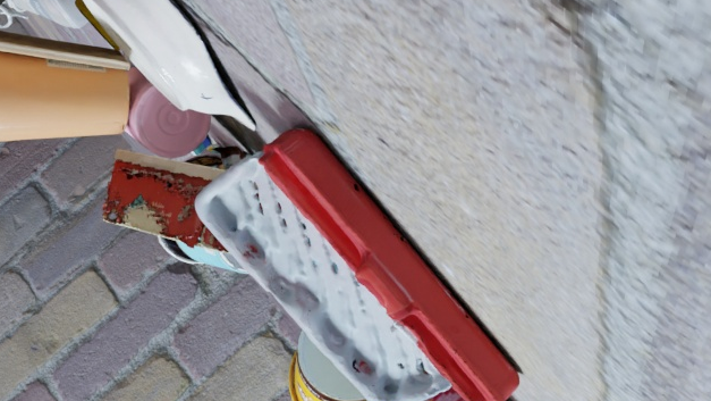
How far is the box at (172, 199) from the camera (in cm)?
83.4
